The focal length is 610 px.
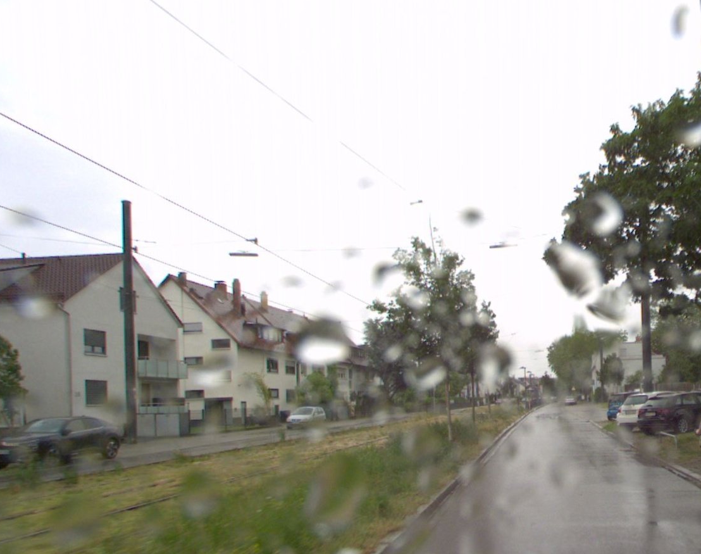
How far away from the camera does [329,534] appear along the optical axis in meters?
6.24

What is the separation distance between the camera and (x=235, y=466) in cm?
1753

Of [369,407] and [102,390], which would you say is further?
[369,407]

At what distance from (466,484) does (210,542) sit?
6041 millimetres

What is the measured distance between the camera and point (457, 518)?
715 cm

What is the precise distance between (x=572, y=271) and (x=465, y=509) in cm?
846

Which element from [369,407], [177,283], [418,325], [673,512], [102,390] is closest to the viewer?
[673,512]

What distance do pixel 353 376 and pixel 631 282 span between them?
213ft

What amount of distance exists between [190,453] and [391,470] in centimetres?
1124

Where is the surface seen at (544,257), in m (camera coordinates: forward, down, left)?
(16.06, -0.62, -5.17)

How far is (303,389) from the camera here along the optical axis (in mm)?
56992

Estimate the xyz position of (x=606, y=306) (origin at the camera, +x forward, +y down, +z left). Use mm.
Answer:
(19478, 753, -8539)

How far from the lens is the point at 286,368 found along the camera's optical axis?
203 feet

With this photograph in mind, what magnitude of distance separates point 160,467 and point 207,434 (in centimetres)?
2102

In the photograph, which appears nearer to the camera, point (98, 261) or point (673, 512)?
point (673, 512)

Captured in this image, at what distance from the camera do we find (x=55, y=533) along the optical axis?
884 cm

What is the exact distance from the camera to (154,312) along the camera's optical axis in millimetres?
45269

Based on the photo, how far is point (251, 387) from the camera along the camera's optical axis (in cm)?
5505

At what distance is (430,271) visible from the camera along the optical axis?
17914 millimetres

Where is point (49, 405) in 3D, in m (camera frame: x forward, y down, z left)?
(37.27, 6.94, 14.98)

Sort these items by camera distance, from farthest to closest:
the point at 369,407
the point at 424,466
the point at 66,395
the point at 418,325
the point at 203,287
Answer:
1. the point at 369,407
2. the point at 203,287
3. the point at 66,395
4. the point at 418,325
5. the point at 424,466

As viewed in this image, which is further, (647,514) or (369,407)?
(369,407)

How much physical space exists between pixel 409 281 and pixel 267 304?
52466mm
